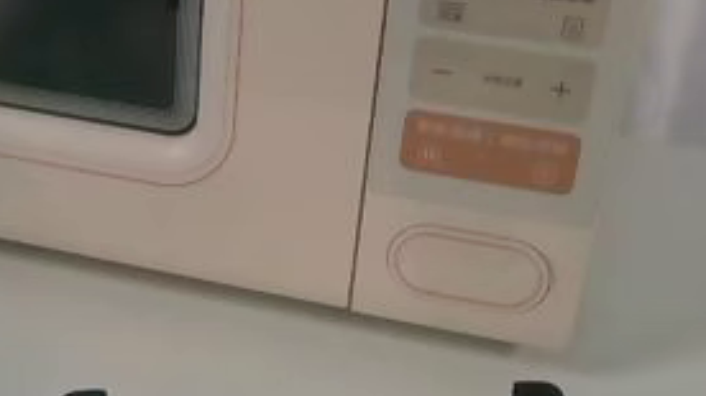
What's the biggest dimension of the button located at (x=459, y=266)?

It comes to about 56 mm.

